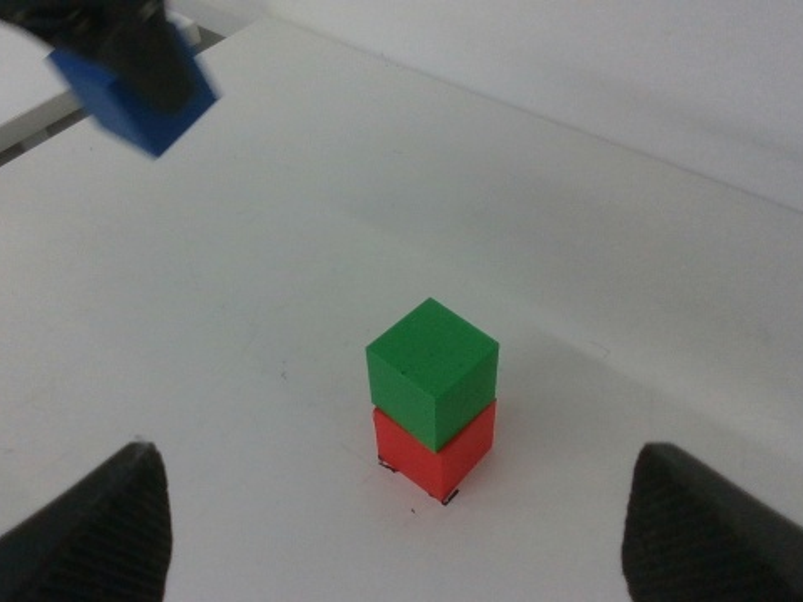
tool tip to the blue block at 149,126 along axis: 25.6 centimetres
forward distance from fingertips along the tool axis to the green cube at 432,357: 25.2 centimetres
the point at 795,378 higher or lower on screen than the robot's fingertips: higher
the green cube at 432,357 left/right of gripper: right
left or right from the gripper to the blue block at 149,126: left
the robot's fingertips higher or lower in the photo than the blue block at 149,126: lower
